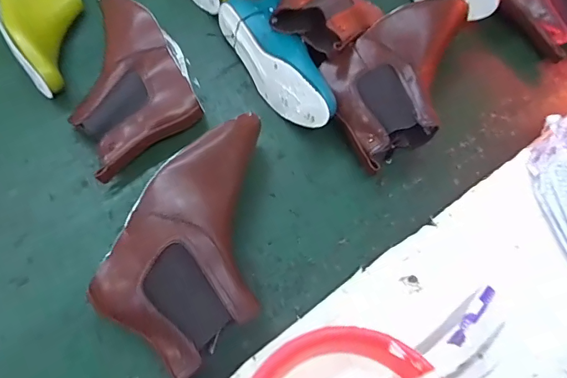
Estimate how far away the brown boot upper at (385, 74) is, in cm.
58.9
